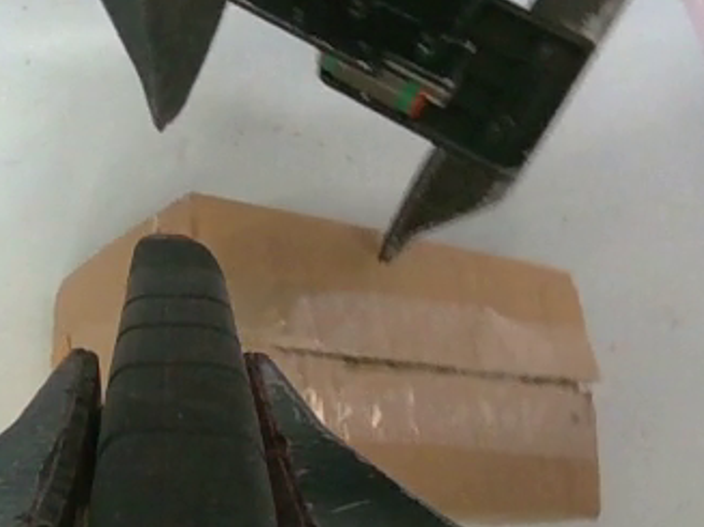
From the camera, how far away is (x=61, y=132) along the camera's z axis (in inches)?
15.49

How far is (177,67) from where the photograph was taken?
12.31 inches

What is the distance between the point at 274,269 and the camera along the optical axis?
30.0 centimetres

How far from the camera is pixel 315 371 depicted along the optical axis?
0.30 meters

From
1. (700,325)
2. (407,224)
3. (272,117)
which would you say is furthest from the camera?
(700,325)

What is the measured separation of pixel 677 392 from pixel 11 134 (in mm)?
450

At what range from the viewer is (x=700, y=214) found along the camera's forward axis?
0.71 m

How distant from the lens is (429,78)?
244 mm

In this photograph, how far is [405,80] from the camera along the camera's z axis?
24.6 centimetres

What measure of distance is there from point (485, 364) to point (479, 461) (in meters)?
0.03

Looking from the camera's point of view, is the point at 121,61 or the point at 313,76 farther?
the point at 313,76

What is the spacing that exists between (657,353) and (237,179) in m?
0.32

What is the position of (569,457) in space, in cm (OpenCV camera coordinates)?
(7.6, 7.0, 35.8)

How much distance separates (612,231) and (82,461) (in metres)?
0.56

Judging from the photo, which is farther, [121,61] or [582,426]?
[121,61]

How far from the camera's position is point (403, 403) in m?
0.32

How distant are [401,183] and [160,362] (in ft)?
1.35

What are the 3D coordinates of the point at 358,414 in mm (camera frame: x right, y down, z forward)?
(1, 49, 306)

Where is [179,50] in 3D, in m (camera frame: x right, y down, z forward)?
(-0.058, -0.071, 0.304)

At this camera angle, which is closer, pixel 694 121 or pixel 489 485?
pixel 489 485

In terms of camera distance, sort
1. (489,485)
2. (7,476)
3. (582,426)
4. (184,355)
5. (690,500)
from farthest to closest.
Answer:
(690,500), (582,426), (489,485), (184,355), (7,476)

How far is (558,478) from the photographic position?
0.35 metres

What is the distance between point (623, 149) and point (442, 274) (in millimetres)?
368
